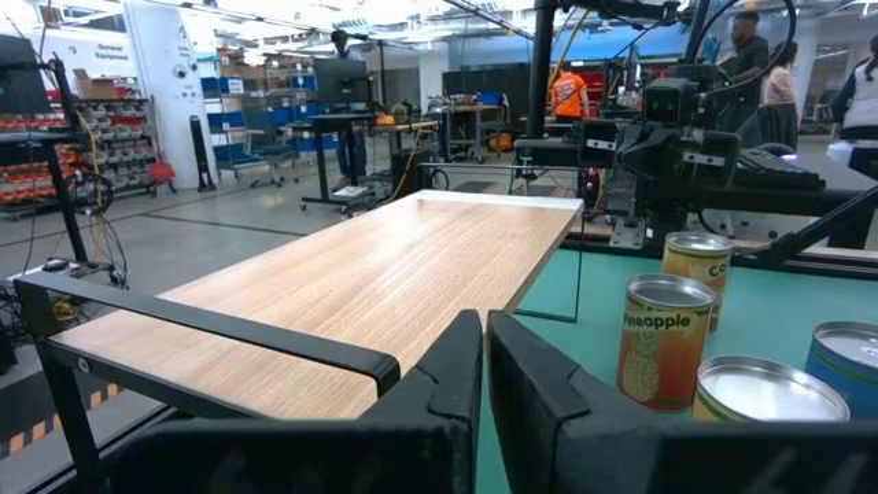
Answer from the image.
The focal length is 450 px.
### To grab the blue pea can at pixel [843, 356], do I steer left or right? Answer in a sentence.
To center on the blue pea can at pixel [843, 356], the arm must translate right.

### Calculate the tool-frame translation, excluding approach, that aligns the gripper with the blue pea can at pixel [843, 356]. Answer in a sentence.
It's 23.3 centimetres to the right and 9.6 centimetres down in the gripper's frame.

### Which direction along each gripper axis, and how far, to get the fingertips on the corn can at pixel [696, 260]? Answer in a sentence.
You'd move 25.5 centimetres to the right, 11.2 centimetres down and 33.8 centimetres forward.

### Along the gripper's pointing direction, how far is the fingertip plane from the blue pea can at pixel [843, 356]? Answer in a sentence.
To be level with the blue pea can at pixel [843, 356], the gripper must still advance 13.4 centimetres.

